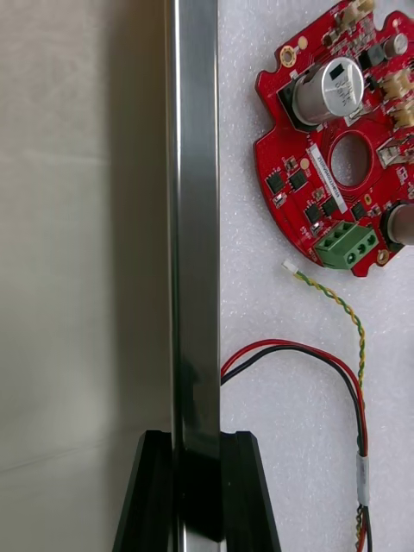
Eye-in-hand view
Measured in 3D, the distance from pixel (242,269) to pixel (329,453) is 0.128 m.
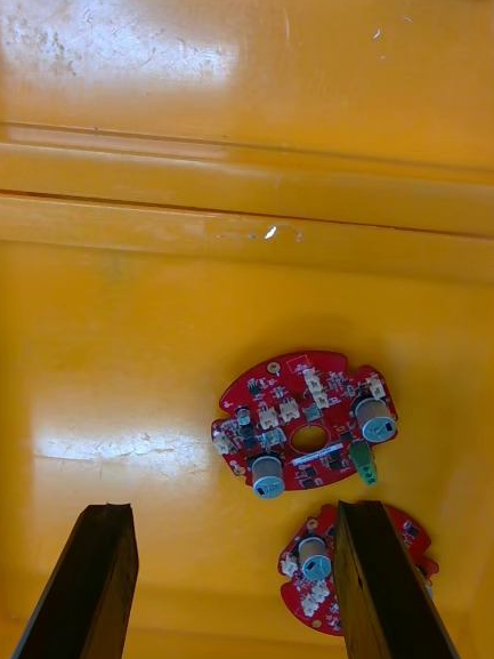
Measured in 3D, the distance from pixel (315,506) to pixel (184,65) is 0.235 m.
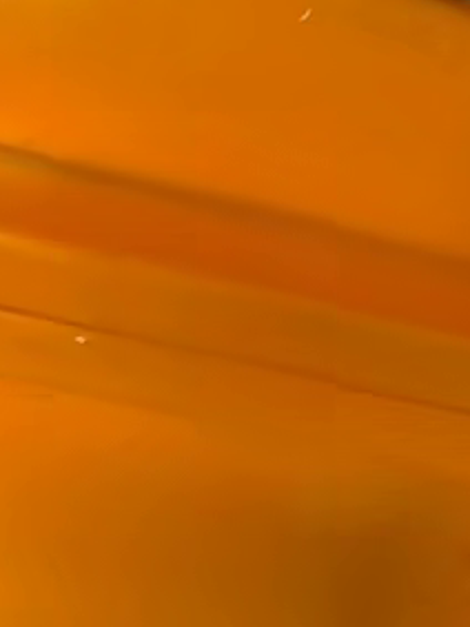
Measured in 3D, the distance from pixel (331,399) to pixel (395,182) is 0.077 m.
